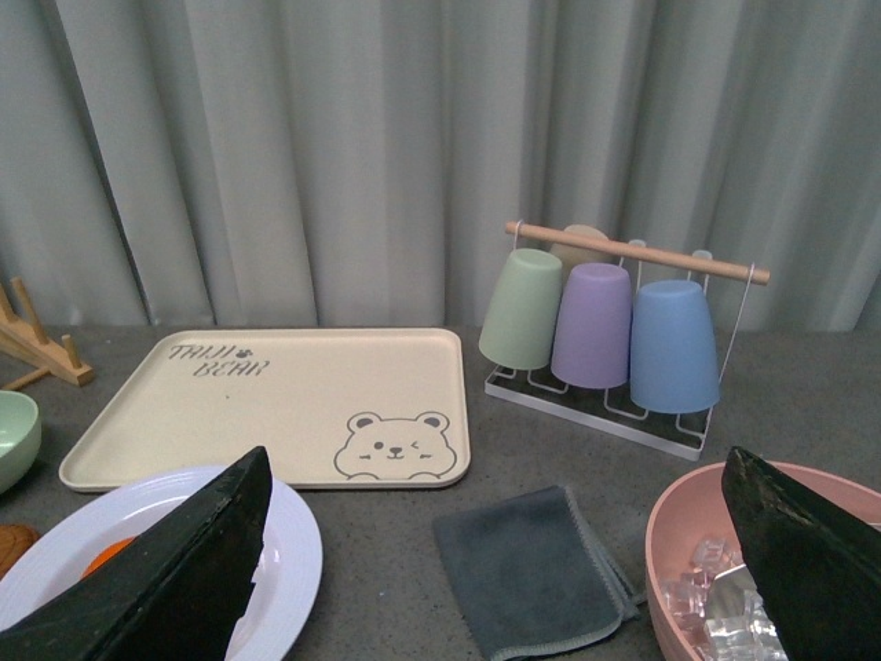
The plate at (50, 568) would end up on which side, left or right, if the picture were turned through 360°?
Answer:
left
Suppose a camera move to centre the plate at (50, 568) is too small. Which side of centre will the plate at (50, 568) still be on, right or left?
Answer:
left
